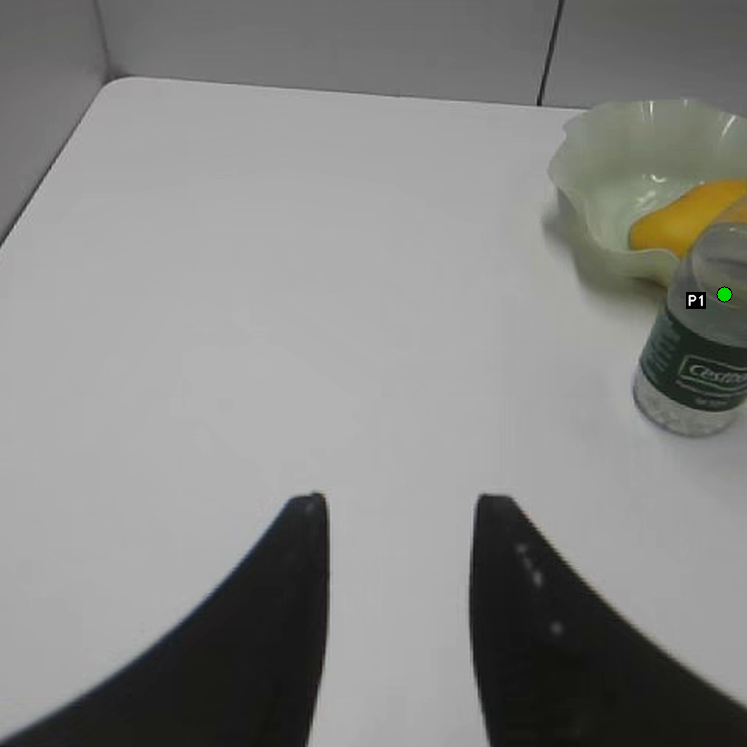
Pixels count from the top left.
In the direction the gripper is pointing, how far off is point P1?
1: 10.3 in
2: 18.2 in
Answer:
1
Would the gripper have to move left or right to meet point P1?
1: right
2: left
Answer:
1
